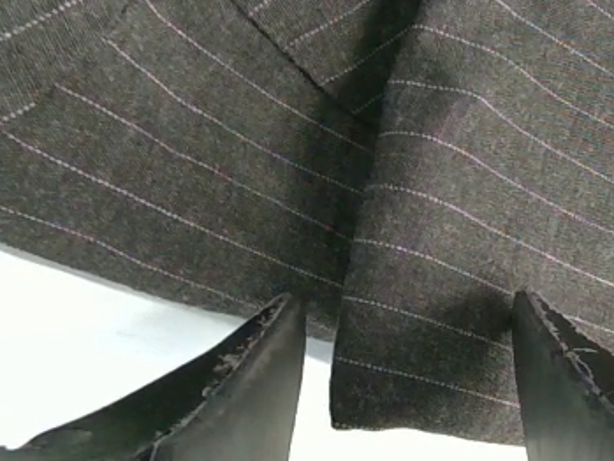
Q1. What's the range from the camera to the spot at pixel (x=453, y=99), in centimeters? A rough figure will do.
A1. 14 centimeters

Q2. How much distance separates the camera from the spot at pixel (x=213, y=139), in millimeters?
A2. 144 millimeters

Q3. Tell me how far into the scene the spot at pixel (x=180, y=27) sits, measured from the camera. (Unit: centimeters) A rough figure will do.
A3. 14 centimeters

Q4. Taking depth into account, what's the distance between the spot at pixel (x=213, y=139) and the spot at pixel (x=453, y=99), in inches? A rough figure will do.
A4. 2 inches

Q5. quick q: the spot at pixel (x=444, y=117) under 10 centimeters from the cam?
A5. no

